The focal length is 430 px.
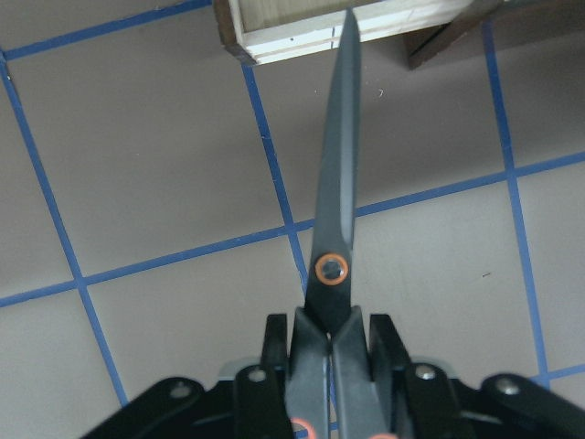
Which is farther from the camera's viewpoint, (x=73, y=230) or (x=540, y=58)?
(x=73, y=230)

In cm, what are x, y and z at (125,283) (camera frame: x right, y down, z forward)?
(-18.7, 7.0, 46.0)

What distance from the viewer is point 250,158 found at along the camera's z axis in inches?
17.13

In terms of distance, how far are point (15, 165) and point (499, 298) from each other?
52.6 centimetres

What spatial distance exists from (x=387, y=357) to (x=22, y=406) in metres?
0.53

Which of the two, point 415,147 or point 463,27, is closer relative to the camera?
point 463,27

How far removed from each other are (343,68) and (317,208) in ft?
0.16

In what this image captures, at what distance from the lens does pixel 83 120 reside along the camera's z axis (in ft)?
1.41

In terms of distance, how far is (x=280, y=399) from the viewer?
0.317ft

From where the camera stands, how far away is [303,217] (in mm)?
445

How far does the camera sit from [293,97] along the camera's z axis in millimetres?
423

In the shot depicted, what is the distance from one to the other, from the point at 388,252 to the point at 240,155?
0.604ft

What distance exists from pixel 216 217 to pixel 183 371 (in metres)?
0.18

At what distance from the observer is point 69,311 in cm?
46.5

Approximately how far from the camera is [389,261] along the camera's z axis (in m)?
0.45

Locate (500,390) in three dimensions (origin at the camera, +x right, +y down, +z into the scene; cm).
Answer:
(4.9, 4.2, 10.3)

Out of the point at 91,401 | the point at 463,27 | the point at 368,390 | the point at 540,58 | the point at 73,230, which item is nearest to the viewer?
the point at 368,390

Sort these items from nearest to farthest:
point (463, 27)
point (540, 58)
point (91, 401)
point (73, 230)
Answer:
point (463, 27) → point (540, 58) → point (73, 230) → point (91, 401)

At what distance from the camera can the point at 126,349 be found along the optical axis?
1.555ft

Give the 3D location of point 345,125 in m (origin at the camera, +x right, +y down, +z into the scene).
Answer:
(0.015, -0.031, 0.143)

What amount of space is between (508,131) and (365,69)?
0.16m

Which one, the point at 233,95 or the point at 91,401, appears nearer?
the point at 233,95

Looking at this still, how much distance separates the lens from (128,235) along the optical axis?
17.74 inches
